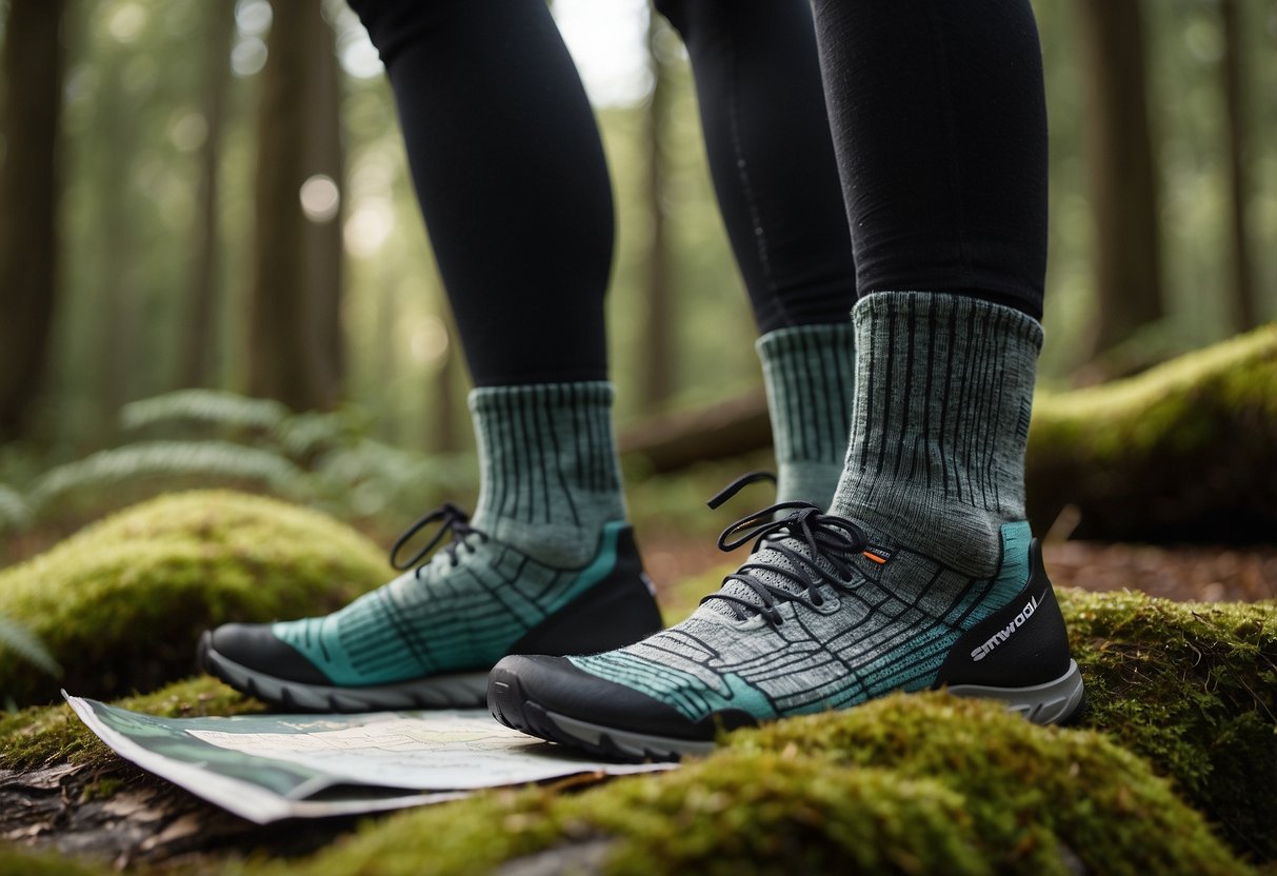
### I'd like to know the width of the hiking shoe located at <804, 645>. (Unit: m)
0.094 meters

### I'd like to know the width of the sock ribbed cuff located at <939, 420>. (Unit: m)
0.081 meters

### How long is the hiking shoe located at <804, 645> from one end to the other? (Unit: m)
0.263 meters

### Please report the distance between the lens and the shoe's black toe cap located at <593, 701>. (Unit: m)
0.487 meters

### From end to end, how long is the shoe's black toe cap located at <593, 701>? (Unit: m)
0.114 meters

